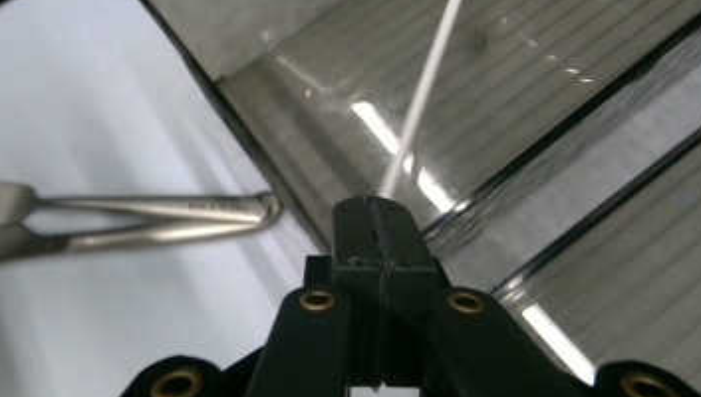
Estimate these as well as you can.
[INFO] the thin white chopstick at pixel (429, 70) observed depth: 22.5 centimeters
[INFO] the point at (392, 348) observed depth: 8.0 centimeters
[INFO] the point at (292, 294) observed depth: 7.4 centimeters
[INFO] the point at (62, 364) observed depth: 18.9 centimeters
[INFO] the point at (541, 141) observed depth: 12.4 centimeters
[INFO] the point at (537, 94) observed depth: 21.4 centimeters
